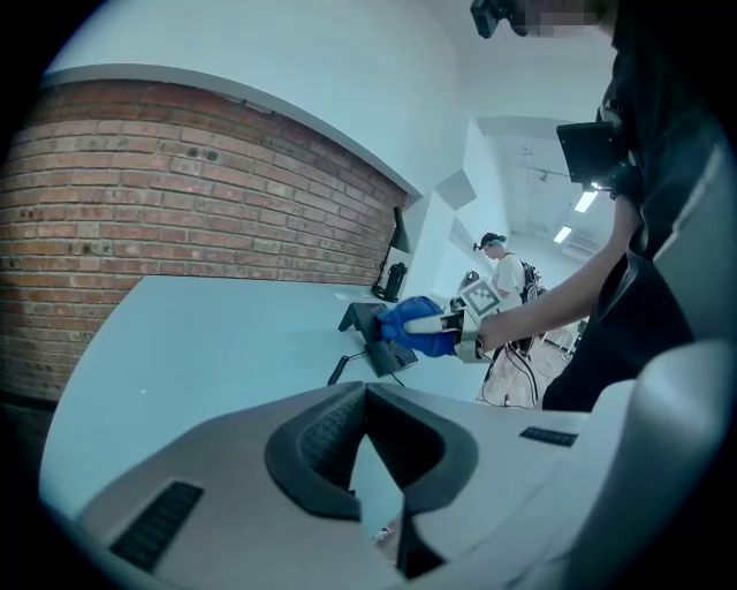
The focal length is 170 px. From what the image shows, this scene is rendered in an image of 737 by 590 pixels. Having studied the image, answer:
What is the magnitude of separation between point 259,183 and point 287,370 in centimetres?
67.0

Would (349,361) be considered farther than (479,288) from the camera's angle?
Yes

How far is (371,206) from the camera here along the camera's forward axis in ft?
3.066

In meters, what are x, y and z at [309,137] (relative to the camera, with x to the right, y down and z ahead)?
(-0.249, -0.664, 0.571)

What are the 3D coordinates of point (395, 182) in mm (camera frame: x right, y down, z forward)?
(161, -644, 902)

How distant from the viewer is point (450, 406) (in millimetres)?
73

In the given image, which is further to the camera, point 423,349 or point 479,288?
point 423,349

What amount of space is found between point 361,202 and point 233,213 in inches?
24.38

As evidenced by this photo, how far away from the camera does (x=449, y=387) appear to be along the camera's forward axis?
37.3 centimetres

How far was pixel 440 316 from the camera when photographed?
0.303m

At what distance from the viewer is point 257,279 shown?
26.31 inches

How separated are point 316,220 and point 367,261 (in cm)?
42.2

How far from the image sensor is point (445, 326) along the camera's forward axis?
29.8cm

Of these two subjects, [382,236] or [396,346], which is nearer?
[396,346]

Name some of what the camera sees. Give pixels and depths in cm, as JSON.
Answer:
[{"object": "cloth", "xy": [407, 316], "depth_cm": 34.3}, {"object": "phone", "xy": [387, 354], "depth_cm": 38.0}]

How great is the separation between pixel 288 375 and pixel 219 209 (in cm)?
62.9

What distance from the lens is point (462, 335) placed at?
0.279 metres

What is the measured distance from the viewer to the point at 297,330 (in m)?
0.424
